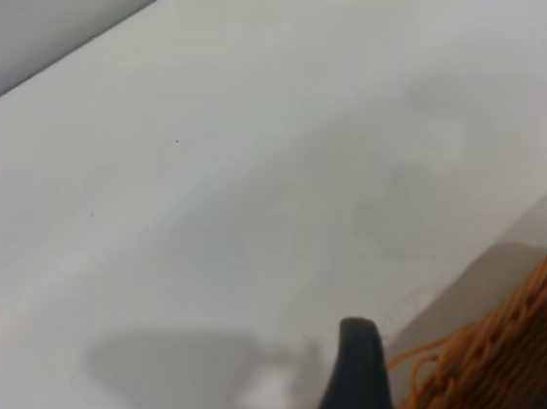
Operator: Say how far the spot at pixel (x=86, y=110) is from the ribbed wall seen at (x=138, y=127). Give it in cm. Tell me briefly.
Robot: I can't see the ribbed wall here.
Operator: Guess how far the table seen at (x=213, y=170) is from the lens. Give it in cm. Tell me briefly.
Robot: In this image, the depth of the table seen at (x=213, y=170) is roughly 35.1 cm.
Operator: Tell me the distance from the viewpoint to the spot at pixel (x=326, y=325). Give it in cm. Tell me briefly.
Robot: Measured from the camera, the spot at pixel (x=326, y=325) is 32.1 cm away.
